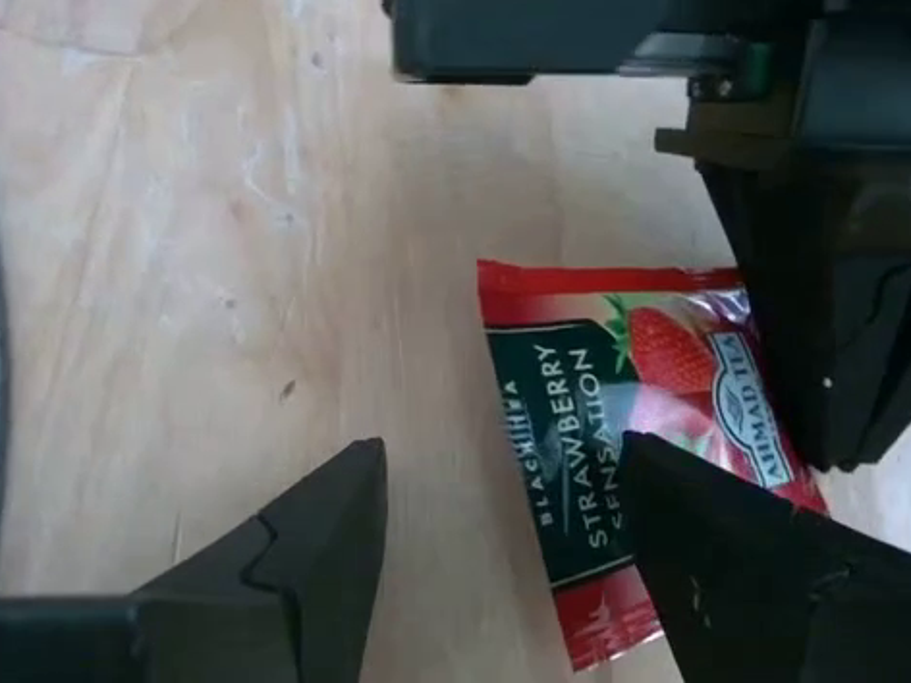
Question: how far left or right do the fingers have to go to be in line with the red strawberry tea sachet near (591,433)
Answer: Around 1.6 cm right.

